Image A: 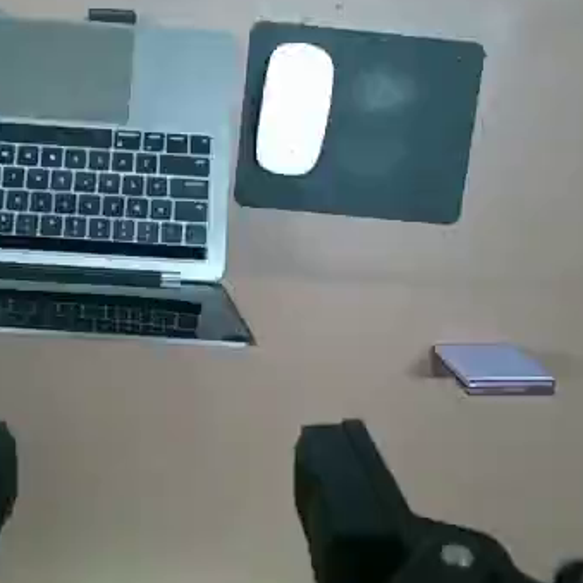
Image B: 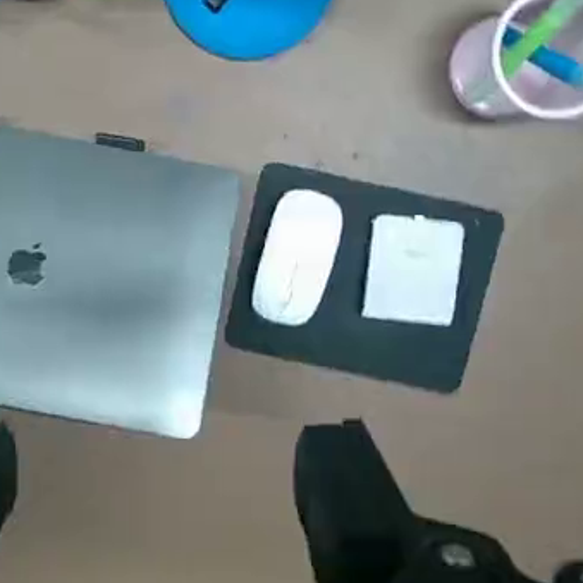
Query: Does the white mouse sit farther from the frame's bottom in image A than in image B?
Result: yes
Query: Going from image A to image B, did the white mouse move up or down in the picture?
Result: down
